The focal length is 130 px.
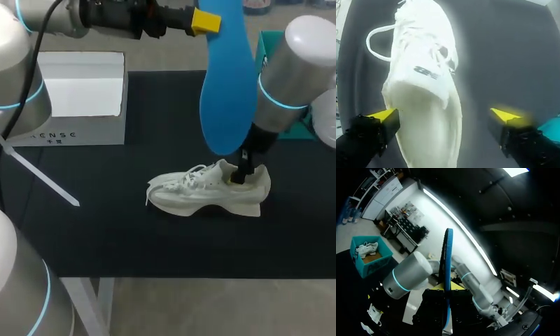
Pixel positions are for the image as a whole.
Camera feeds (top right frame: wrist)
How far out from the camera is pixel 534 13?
289 mm

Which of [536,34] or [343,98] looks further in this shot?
[536,34]

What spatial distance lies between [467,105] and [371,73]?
7.37 inches

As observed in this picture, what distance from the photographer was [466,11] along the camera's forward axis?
0.246 m

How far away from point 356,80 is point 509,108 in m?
0.314

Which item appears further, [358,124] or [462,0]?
[462,0]

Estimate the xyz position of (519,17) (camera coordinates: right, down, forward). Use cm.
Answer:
(20.4, -18.0, 27.3)

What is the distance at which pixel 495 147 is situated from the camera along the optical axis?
229mm

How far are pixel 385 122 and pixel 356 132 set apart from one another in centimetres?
2.5

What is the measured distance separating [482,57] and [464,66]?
4.4 cm

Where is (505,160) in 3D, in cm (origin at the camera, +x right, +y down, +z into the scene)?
(13.2, 18.4, 23.0)

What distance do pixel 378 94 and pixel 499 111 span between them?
0.197 meters

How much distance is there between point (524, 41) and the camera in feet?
0.871

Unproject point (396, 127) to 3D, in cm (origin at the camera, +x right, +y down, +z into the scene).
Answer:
(-4.5, 4.1, 10.2)

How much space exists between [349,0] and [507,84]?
5.687ft

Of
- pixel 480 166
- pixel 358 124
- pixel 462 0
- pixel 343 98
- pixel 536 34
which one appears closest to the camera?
pixel 358 124

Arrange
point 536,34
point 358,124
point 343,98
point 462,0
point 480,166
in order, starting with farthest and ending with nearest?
point 536,34, point 462,0, point 480,166, point 343,98, point 358,124

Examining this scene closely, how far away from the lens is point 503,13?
0.264 metres

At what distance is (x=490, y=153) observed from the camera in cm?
22.6

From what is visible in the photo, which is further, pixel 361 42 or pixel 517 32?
pixel 517 32

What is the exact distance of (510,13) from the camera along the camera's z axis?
269 millimetres

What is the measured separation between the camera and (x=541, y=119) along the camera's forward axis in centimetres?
25.5

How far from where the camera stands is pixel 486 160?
223 millimetres
